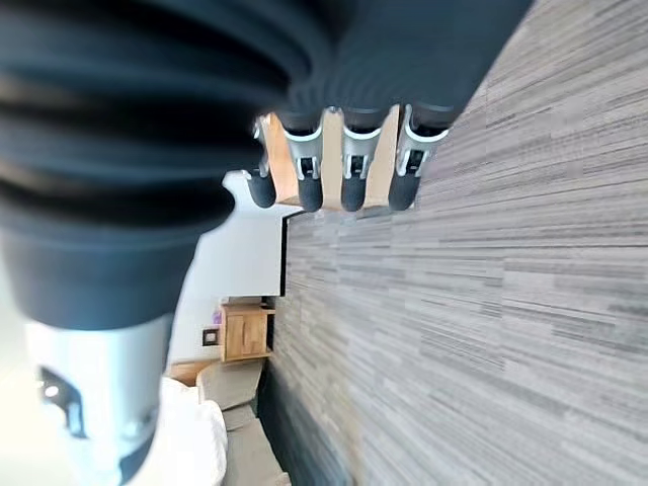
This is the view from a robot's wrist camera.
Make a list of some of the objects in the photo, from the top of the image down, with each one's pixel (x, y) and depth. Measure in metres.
wooden nightstand: [243, 329]; 2.128 m
dark picture frame: [210, 336]; 2.263 m

